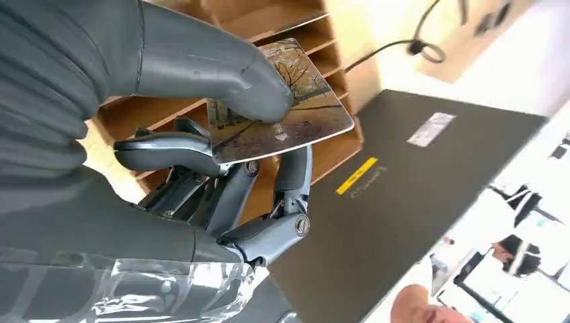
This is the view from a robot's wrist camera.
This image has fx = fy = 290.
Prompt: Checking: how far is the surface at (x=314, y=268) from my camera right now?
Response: The distance from the camera to the surface at (x=314, y=268) is 0.356 metres.

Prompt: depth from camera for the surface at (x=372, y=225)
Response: From the lens, the surface at (x=372, y=225) is about 0.373 metres away.

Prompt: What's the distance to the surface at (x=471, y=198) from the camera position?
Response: From the viewpoint of this photo, the surface at (x=471, y=198) is 0.345 metres away.

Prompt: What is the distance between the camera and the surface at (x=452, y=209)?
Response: From the viewpoint of this photo, the surface at (x=452, y=209) is 0.345 metres away.

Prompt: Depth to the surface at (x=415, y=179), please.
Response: The distance between the camera and the surface at (x=415, y=179) comes out to 0.400 metres.

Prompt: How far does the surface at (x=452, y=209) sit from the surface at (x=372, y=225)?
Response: In the real scene, the surface at (x=372, y=225) and the surface at (x=452, y=209) are separated by 0.095 metres, point to point.

